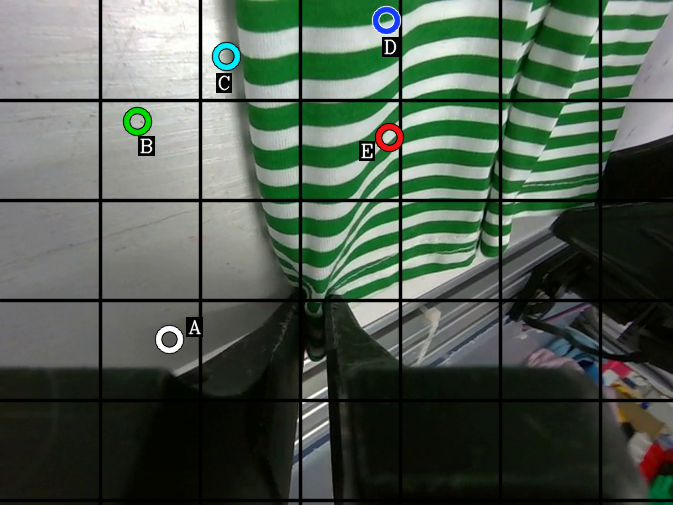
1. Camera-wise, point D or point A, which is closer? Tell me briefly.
Should be point D.
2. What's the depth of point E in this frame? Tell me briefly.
The depth is 11.9 centimetres.
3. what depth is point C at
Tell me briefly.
Roughly 8.2 centimetres from the viewpoint.
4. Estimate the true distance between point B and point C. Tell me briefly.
They're about 2.2 centimetres apart.
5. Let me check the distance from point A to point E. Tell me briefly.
I'd say 8.8 centimetres.
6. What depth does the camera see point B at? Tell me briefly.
Estimated at 7.9 centimetres.
